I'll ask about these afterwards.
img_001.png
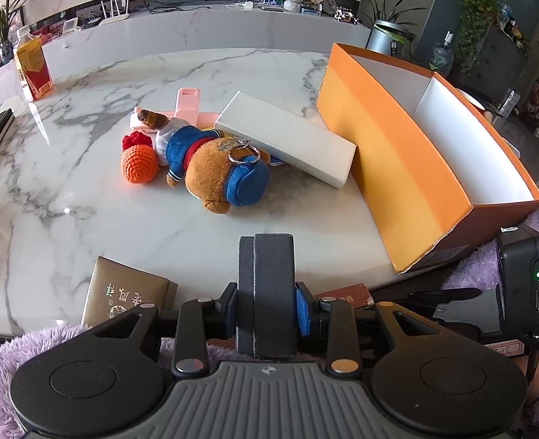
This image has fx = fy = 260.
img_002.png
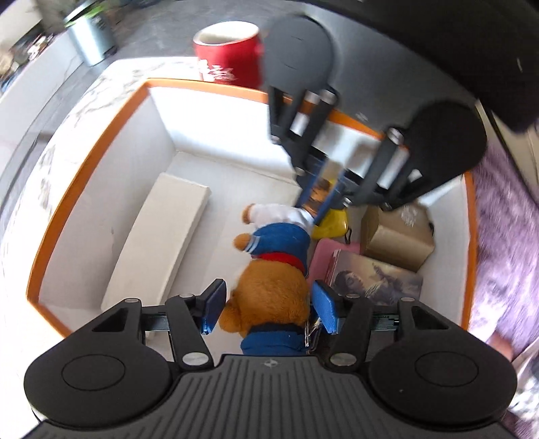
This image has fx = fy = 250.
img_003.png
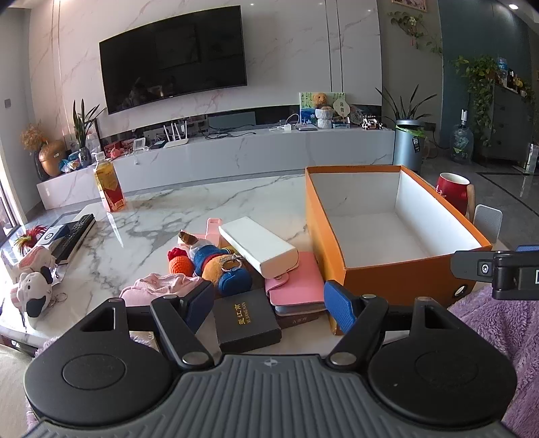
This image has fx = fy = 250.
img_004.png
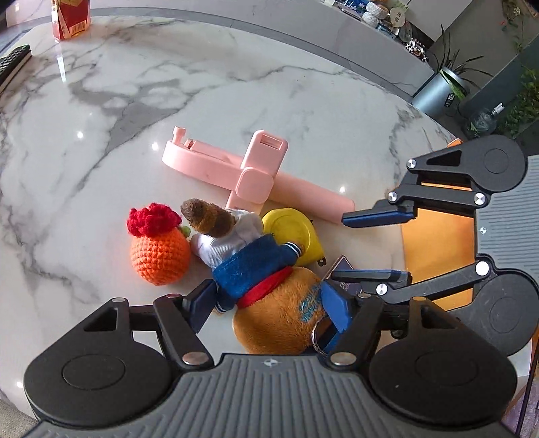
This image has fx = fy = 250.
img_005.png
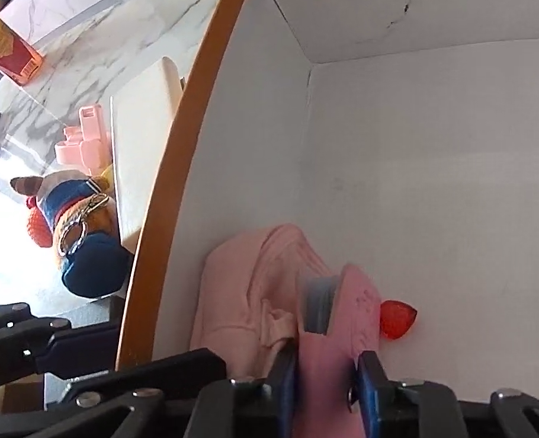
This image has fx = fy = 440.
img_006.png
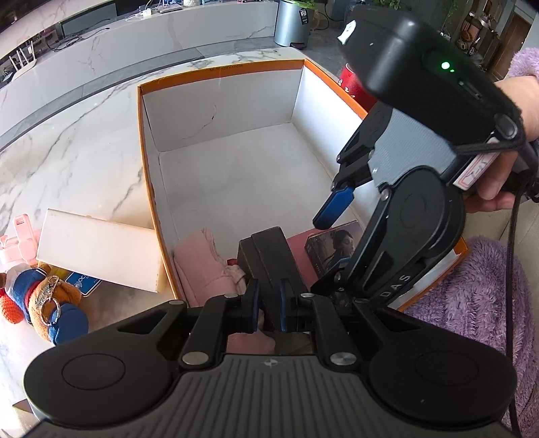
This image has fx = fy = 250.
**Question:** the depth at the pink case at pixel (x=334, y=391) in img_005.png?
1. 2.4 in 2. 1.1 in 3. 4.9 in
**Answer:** 3

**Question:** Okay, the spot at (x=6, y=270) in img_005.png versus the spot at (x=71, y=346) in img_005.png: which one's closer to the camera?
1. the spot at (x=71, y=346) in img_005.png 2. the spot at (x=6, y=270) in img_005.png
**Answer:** 1

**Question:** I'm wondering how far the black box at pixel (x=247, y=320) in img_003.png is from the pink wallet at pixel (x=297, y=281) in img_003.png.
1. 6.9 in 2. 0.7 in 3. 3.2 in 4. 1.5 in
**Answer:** 3

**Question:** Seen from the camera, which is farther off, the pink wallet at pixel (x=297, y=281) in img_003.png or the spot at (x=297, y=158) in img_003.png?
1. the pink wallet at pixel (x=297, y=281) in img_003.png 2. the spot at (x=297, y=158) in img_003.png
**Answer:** 2

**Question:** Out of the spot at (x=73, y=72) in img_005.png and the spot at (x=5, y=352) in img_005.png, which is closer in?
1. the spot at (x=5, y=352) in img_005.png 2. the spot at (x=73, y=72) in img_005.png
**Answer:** 1

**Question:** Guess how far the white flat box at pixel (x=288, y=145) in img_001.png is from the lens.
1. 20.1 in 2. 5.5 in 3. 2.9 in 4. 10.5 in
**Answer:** 4

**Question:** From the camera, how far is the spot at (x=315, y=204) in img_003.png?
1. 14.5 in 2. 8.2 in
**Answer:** 1

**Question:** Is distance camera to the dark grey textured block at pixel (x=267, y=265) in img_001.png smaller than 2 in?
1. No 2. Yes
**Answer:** 1

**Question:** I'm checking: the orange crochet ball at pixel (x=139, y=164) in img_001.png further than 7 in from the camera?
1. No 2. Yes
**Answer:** 2

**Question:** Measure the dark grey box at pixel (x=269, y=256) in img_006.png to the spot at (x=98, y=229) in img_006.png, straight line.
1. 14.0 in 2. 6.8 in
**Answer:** 2

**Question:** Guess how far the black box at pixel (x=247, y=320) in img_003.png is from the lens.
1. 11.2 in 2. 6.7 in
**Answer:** 1

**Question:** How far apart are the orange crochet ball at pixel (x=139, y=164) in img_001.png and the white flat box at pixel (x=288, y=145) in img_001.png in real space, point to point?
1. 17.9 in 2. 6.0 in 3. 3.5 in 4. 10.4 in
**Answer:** 2

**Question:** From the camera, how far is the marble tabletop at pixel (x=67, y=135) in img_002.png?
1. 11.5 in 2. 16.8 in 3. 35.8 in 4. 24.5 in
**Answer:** 1

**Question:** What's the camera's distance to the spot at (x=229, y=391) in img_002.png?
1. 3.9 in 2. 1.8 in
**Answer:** 2

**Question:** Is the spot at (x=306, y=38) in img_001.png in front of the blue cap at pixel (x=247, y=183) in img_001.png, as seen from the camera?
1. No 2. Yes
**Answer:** 1

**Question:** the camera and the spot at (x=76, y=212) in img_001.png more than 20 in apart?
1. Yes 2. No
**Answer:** 2

